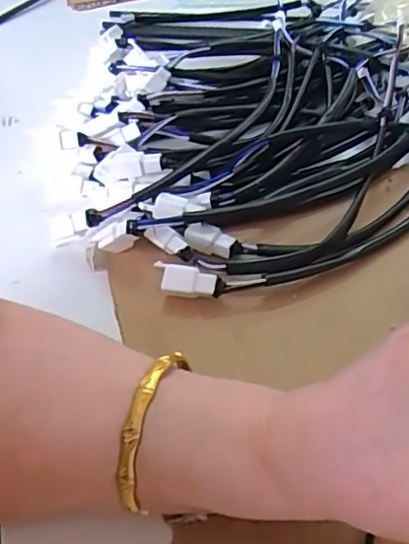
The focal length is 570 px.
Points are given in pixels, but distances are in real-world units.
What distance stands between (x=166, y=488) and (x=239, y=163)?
0.231 meters

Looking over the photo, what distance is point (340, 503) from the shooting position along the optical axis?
0.192m

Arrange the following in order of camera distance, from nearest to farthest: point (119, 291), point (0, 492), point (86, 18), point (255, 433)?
point (255, 433), point (0, 492), point (119, 291), point (86, 18)

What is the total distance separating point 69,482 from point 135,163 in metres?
0.201

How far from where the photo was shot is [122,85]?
48.6 centimetres

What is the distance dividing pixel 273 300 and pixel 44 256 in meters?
0.150

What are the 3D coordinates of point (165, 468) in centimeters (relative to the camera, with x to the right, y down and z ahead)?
(-1.3, 6.8, 21.5)

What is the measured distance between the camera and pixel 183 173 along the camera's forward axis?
0.368m

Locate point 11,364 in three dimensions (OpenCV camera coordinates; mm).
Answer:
(-74, 34, 239)

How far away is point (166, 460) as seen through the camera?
0.214m

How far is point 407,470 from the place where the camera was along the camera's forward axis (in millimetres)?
179

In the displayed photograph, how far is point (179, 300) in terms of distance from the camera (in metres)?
0.334

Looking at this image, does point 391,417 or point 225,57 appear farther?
point 225,57

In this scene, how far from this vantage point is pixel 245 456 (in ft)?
0.681

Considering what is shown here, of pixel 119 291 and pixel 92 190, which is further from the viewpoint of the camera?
pixel 92 190

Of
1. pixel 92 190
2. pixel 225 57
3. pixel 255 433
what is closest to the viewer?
pixel 255 433

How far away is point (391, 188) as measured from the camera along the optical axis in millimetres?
400

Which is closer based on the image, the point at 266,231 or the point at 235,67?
the point at 266,231

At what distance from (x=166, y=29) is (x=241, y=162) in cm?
30.9

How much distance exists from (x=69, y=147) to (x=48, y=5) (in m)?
0.369

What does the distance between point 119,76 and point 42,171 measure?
12.8cm

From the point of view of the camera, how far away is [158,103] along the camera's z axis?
463 millimetres

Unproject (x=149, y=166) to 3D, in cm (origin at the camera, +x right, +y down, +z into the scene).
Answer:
(-3.4, -6.8, 36.5)
